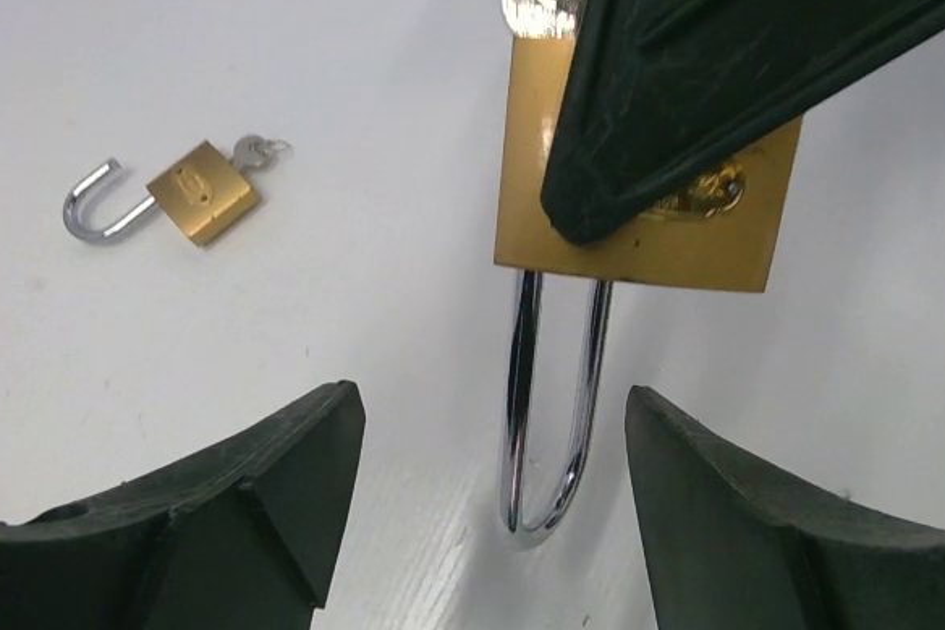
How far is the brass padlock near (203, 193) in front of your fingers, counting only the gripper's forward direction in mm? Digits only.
160
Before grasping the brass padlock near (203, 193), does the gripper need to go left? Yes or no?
yes
